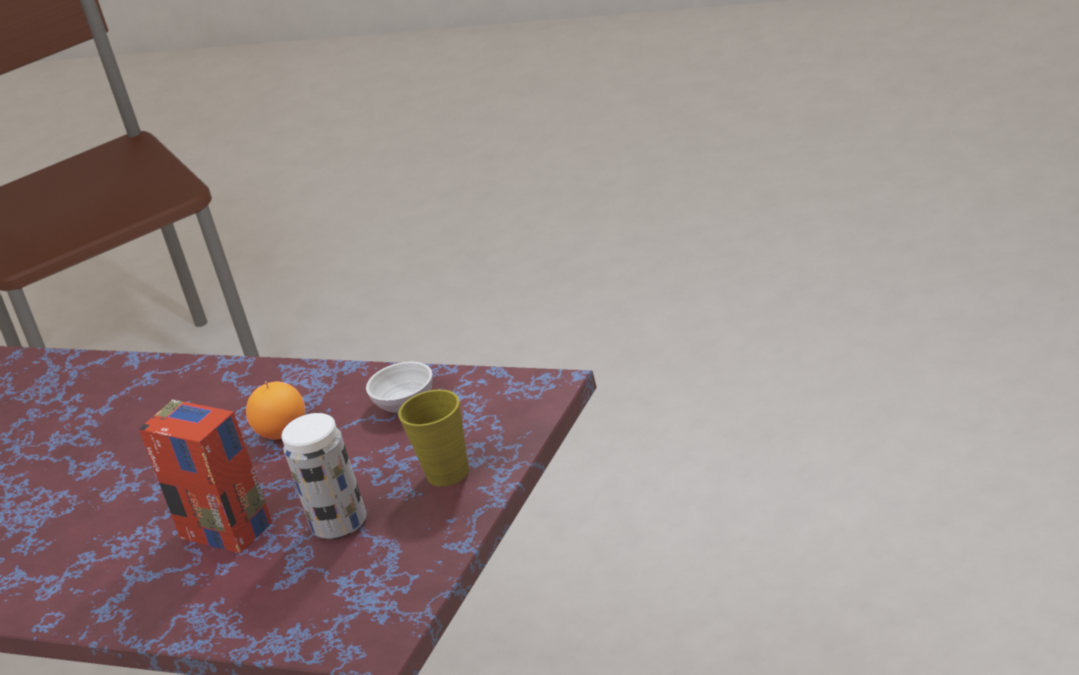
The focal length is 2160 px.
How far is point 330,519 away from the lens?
2534 mm

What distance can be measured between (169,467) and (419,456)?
0.295 m

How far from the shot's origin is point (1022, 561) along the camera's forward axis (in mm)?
3370

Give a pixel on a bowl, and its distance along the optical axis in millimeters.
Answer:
[399,384], 2797 millimeters

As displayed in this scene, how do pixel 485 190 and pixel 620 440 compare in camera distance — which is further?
pixel 485 190

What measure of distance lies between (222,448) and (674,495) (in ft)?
4.416

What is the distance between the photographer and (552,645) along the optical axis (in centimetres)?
344.6

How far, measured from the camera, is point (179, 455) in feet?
8.286

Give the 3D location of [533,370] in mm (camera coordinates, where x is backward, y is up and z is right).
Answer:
(-2777, -43, -8)

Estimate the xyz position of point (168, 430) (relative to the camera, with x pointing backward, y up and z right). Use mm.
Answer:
(-2524, -109, -434)

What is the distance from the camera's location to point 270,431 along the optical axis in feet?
8.984

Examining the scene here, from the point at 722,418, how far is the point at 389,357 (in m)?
0.772

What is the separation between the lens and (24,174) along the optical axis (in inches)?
216.21

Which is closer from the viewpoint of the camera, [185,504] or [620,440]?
[185,504]

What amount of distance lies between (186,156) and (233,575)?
9.726 feet

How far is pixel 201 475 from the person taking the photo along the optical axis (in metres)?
2.524

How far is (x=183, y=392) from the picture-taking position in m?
2.925

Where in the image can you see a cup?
(437, 435)

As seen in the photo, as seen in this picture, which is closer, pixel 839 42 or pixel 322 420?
pixel 322 420
